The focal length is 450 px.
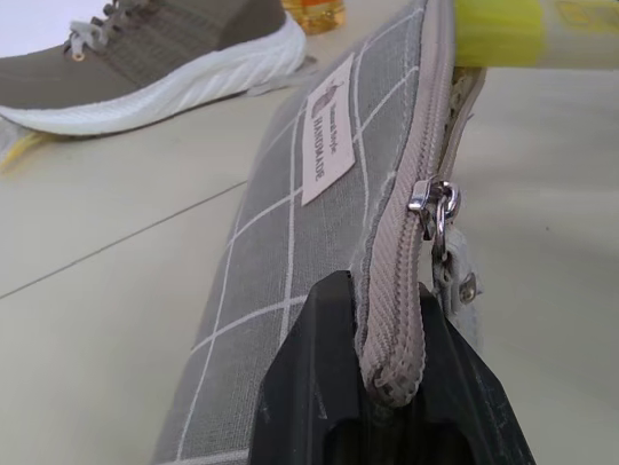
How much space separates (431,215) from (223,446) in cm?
7.1

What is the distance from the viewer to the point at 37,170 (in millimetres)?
332

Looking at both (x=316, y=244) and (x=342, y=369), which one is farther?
(x=316, y=244)

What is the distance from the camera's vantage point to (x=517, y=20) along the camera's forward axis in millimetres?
142

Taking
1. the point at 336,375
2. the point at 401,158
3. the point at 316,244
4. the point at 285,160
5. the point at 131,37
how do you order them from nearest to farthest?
the point at 336,375
the point at 401,158
the point at 316,244
the point at 285,160
the point at 131,37

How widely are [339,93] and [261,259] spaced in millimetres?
61

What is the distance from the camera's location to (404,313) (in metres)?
0.065

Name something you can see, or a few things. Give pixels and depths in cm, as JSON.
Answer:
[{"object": "grid pouch", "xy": [298, 268], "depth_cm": 12.4}]

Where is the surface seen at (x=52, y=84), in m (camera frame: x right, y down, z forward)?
(-0.195, -0.113, 0.348)

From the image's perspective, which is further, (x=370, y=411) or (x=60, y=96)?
(x=60, y=96)

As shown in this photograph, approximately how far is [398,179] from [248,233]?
3.46 inches

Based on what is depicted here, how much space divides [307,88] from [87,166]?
0.216 m

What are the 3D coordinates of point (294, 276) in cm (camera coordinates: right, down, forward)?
(-0.4, 1.2, 12.4)

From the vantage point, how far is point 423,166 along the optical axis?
0.284ft

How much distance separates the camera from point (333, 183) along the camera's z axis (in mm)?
131

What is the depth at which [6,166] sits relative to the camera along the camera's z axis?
34.4 centimetres

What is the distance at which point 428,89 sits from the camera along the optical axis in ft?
0.344

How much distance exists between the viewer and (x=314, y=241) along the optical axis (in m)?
0.125
